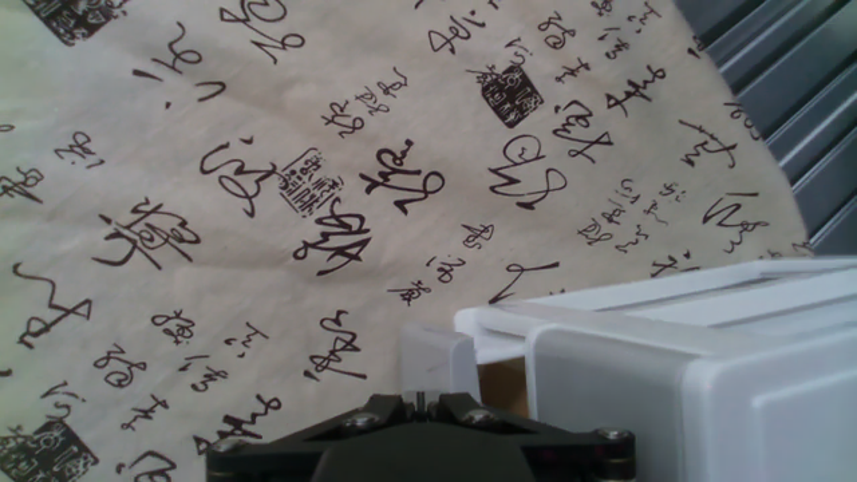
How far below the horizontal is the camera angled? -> 73°
